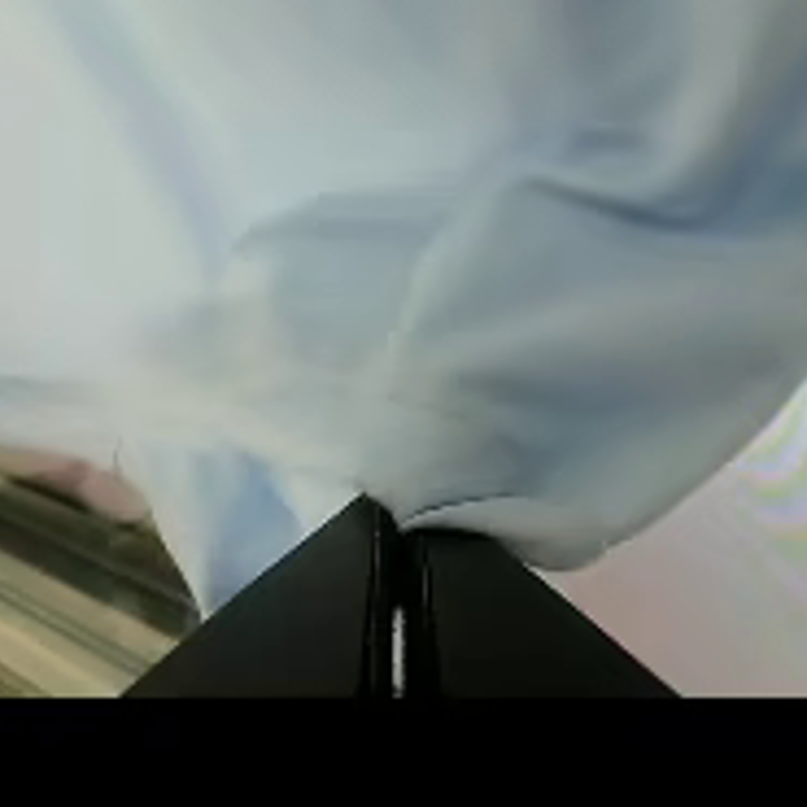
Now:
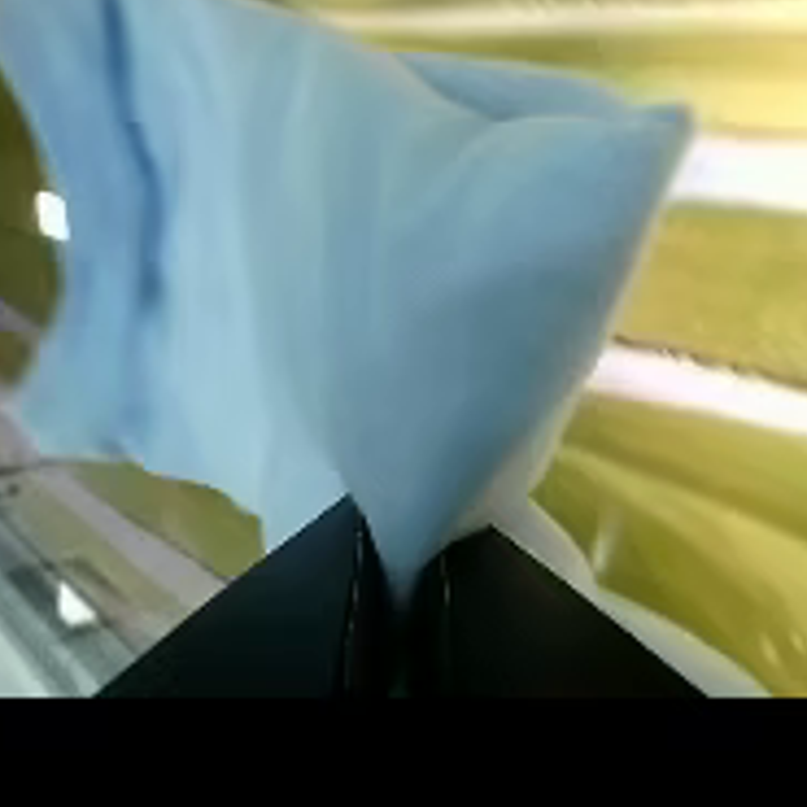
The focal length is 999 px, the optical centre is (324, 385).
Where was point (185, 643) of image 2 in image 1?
on the gripper
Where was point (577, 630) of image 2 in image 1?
on the gripper
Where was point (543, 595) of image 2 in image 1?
on the gripper
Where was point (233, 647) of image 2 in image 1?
on the gripper
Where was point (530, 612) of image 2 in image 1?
on the gripper
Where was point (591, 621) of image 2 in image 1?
on the gripper
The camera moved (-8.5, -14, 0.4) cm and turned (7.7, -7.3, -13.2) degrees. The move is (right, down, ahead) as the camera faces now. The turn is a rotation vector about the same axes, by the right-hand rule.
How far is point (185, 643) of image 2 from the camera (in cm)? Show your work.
In image 1: it moves with the camera, so can't triangulate
Depth by eye: about 11.5 cm
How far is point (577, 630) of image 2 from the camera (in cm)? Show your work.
In image 1: it moves with the camera, so can't triangulate
Depth by eye: about 11.9 cm
